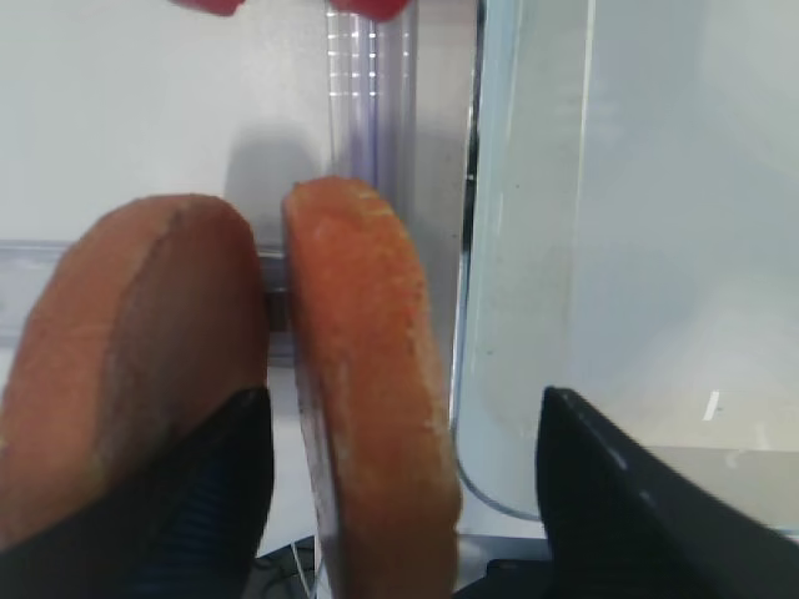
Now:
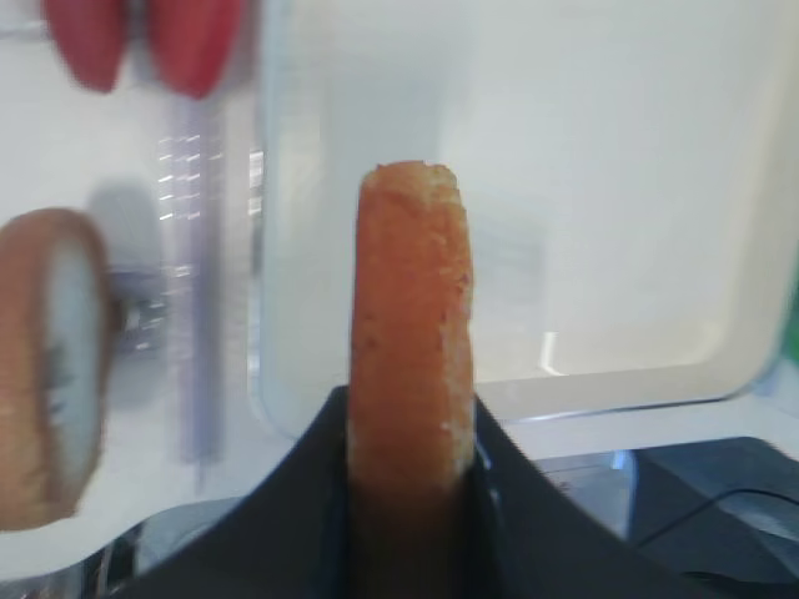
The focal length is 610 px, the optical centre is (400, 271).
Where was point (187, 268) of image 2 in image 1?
hidden
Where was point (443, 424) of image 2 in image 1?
moved
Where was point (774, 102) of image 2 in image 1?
out of view
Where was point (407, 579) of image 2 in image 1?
moved
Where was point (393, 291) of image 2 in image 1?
moved
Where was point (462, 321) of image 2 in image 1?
moved
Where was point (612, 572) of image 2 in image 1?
on the gripper
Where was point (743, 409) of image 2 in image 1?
out of view
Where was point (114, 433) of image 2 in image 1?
hidden
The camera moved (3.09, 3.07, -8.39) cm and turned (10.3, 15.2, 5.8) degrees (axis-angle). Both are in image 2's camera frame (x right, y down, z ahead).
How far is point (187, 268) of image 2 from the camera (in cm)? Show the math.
Same point in image 1: hidden, so can't triangulate
Estimated depth ≈ 24.4 cm
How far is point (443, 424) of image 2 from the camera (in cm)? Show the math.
Same point in image 1: it moved, so can't triangulate
Estimated depth ≈ 8.0 cm
